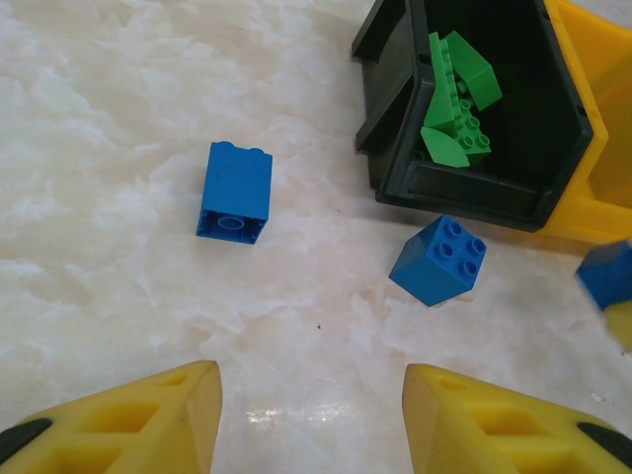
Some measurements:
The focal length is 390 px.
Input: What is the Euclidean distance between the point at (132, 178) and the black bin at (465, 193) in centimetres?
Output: 19.0 cm
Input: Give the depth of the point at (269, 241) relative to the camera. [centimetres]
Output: 21.7 cm
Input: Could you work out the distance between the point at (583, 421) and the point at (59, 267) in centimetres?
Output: 19.6 cm
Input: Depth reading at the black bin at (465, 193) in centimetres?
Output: 23.3 cm
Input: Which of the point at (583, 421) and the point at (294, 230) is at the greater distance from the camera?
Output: the point at (294, 230)
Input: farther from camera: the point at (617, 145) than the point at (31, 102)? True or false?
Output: true
